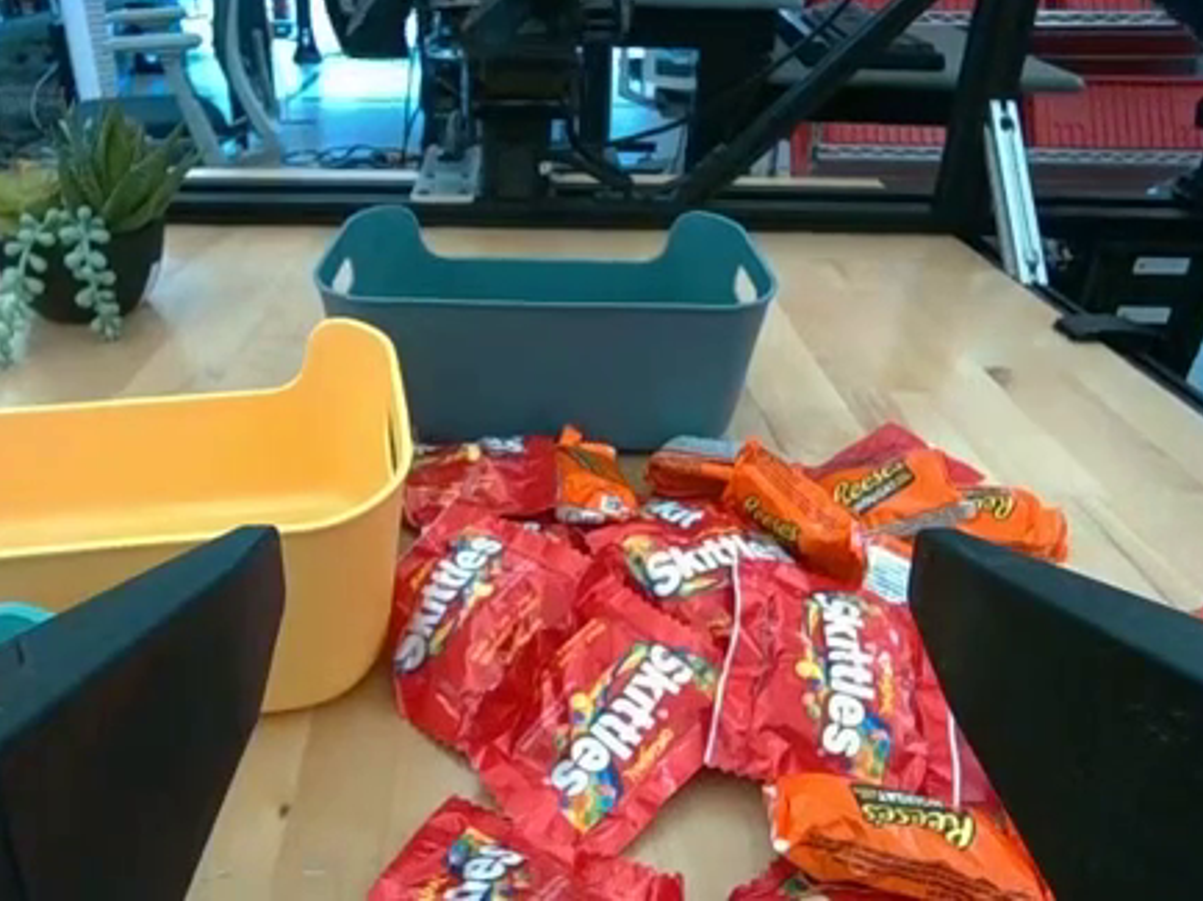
Grasp planning: width of the red candy packet at <594, 760>? The red candy packet at <594, 760> is roughly 5.1cm across.
So how far is the red candy packet at <594, 760> from the teal bin at <600, 345>? Going straight from the red candy packet at <594, 760> to the teal bin at <600, 345> covers 17.6cm.
